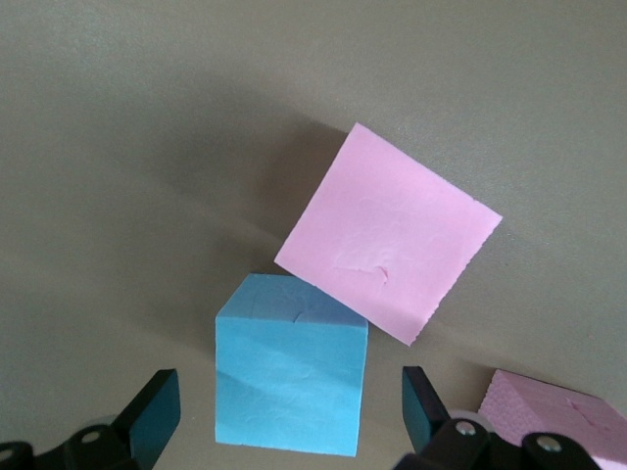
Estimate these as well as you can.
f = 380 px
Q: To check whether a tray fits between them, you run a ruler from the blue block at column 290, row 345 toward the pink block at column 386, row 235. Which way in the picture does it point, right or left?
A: right
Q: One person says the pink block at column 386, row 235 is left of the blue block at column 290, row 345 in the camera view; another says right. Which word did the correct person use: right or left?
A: right
